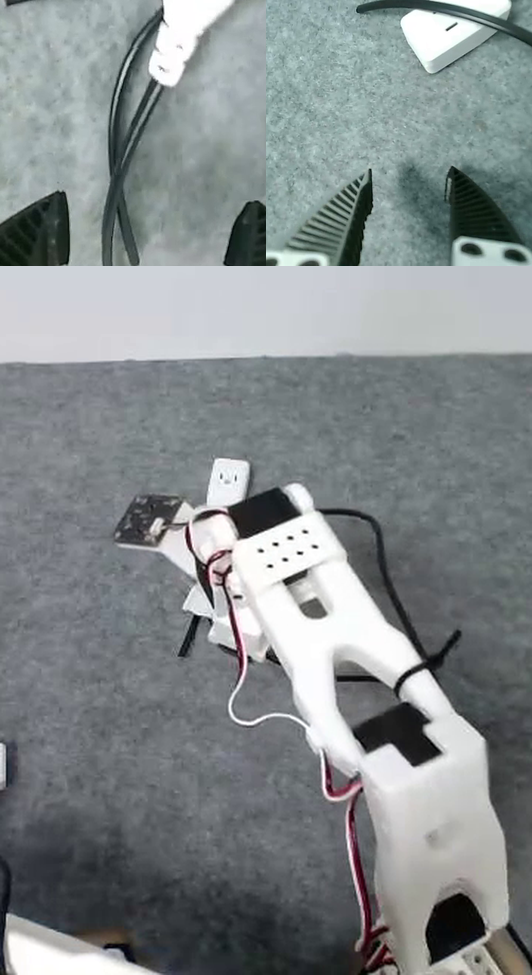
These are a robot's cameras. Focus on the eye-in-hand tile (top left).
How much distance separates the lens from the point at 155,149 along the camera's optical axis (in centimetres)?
15.7

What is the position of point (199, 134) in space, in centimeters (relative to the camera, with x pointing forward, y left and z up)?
(15.6, -2.2, 0.0)

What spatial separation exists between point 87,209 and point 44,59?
0.178ft

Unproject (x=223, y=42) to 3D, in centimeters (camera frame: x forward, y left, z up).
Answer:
(14.5, -2.7, 2.7)

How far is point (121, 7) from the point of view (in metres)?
0.139

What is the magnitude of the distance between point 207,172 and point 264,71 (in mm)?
38

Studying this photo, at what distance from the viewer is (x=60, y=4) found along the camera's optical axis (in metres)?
0.137

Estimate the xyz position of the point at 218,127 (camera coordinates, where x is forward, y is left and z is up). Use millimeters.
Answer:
(156, -28, 2)

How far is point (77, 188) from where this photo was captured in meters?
0.161

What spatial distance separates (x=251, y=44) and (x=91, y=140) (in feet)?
0.189

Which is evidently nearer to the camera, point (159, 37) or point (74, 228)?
point (159, 37)

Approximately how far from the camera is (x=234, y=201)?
0.550 feet

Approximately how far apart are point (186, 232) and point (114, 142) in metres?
0.045

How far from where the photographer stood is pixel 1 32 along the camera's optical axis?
13.9cm

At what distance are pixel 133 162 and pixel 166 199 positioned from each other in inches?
0.74

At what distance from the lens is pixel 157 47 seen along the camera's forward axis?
0.459ft

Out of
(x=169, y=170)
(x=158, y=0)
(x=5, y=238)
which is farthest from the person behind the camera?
(x=169, y=170)

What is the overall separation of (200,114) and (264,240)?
52 mm

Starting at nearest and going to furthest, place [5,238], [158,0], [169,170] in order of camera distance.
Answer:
[5,238], [158,0], [169,170]

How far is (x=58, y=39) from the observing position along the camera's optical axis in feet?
0.462

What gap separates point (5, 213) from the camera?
163mm

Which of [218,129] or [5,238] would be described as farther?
[218,129]
